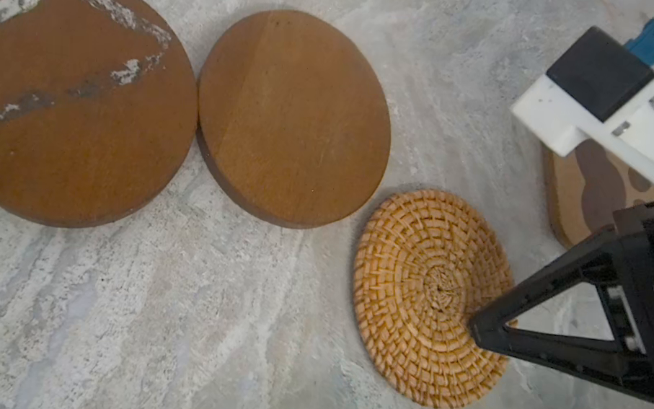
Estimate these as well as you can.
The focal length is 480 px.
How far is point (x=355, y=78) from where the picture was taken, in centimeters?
27.1 centimeters

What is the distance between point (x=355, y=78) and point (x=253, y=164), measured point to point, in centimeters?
8.0 centimeters

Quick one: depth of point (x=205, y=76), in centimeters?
22.7 centimeters

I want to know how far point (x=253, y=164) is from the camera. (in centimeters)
23.1 centimeters

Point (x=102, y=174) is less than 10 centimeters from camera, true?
no

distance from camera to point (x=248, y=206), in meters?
0.230 meters

